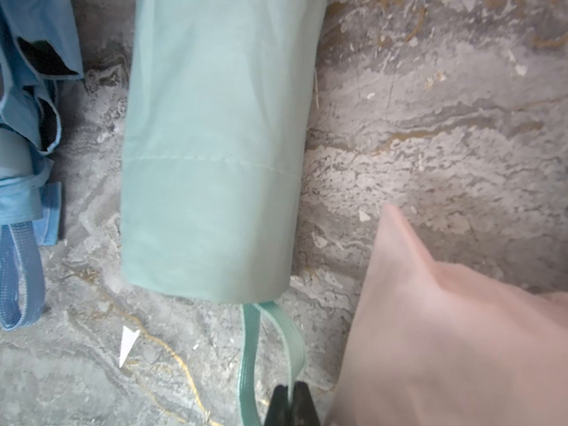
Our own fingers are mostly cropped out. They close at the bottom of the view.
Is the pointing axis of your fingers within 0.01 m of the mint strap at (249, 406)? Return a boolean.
false
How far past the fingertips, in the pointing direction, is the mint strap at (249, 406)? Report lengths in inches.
0.5
